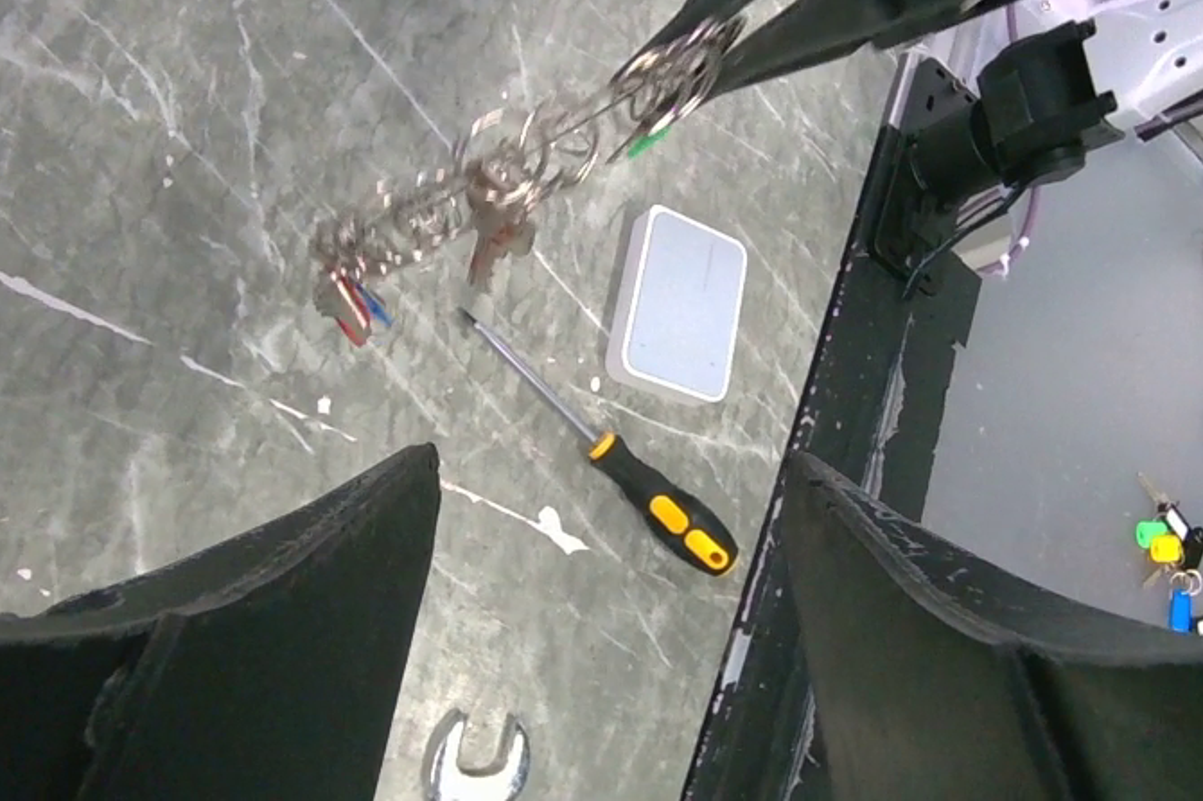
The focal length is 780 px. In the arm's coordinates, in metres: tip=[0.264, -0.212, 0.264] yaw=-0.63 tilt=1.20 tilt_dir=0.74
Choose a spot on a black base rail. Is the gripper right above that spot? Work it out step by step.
Black base rail: pixel (841, 370)
Where the gripper would land: (382, 532)
Gap right in the picture ≈ 0.288 m
Gap up in the picture ≈ 0.117 m
Picture right, in the arm's axes = (cos(yaw), sin(yaw)) = (cos(-0.63), sin(-0.63)) = (0.808, -0.589)
Picture up, in the arm's axes = (-sin(yaw), cos(yaw)) = (0.589, 0.808)
Move = gap right * picture right + gap up * picture up = 0.288 * (0.808, -0.589) + 0.117 * (0.589, 0.808) = (0.302, -0.075) m
Goal = tip + move = (0.264, -0.212) + (0.302, -0.075) = (0.566, -0.287) m
Length of the move = sqrt(0.302^2 + (-0.075)^2) = 0.311 m
Lined up (within 0.02 m)? 0.311 >= 0.02, so no
